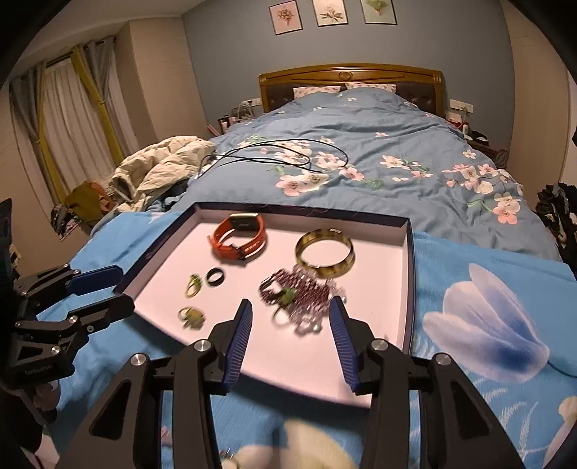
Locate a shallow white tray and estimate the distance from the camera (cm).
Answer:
[379, 325], 16.6 cm

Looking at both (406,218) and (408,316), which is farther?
(406,218)

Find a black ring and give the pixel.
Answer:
(215, 277)

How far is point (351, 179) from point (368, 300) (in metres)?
0.480

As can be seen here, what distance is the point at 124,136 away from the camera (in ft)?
5.884

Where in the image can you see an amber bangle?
[325,254]

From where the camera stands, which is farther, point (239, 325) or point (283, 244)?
point (283, 244)

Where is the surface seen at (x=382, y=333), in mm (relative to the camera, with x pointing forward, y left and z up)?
(160, -75, -67)

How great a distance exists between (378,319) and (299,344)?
6.9cm

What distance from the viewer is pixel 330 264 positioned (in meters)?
0.222

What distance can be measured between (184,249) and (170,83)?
9.015 ft

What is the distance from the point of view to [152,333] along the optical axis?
0.190 metres

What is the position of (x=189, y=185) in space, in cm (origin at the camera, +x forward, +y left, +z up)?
(76.2, 38.4, 24.6)

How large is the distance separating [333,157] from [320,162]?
0.254ft

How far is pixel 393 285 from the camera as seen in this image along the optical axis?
19.1 cm

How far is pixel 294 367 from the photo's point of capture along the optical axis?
0.503 feet

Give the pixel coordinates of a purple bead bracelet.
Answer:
(303, 289)

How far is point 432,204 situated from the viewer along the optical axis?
1.489ft

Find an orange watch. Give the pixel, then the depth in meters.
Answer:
(240, 236), 0.282 meters

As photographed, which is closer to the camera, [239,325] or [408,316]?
[239,325]

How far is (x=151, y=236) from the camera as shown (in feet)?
1.071

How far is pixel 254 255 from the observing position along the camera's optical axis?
251mm
